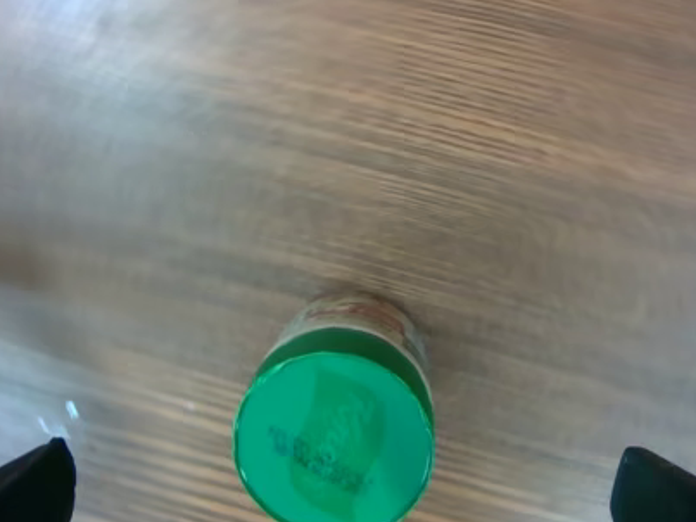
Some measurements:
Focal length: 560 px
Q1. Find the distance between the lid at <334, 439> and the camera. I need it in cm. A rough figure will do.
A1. ~17 cm

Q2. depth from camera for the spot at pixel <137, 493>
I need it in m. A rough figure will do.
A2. ~0.28 m

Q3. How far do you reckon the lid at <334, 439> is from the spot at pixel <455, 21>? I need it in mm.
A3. ~172 mm

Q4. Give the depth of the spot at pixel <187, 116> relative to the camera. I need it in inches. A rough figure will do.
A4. ~10 in

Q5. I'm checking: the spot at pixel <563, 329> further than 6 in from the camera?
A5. Yep

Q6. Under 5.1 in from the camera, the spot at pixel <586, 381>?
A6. Nope

